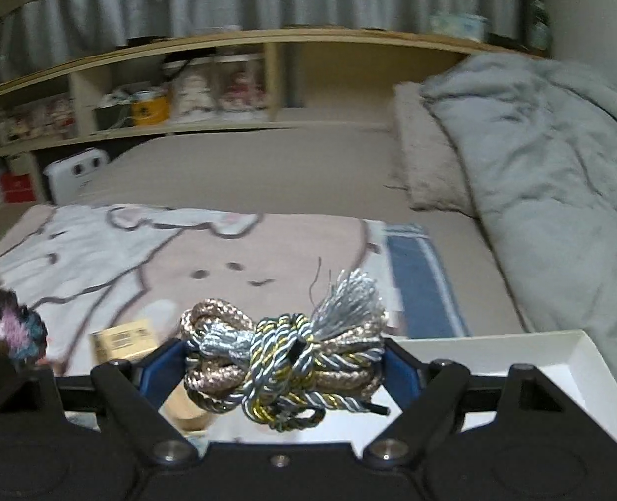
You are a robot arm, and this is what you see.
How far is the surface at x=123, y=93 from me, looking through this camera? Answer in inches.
around 45.7 in
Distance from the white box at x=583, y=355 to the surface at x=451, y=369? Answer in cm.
around 34.9 cm
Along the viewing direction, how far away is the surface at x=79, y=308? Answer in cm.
around 41.7 cm
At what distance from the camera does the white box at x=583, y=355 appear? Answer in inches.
around 12.0 in
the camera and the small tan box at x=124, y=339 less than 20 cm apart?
no
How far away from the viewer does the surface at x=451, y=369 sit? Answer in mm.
around 90 mm
